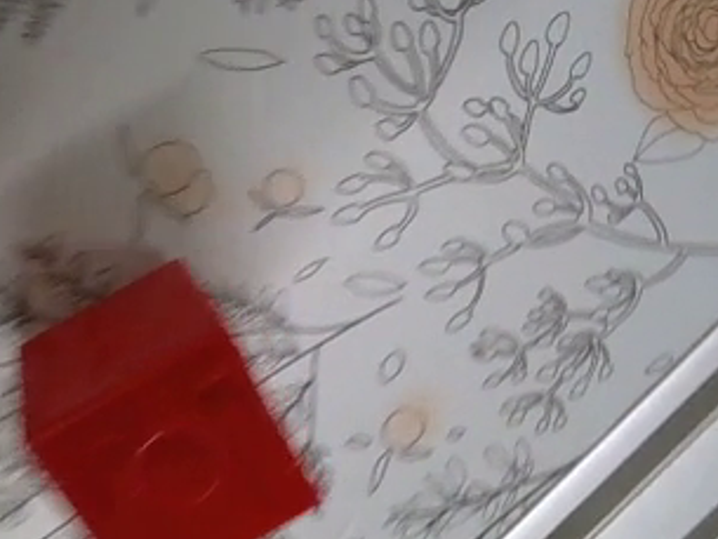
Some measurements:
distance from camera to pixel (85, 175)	15 centimetres
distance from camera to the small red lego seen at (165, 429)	12 centimetres
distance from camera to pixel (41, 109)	14 centimetres
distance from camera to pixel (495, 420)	19 centimetres
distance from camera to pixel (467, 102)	17 centimetres
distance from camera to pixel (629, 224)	19 centimetres
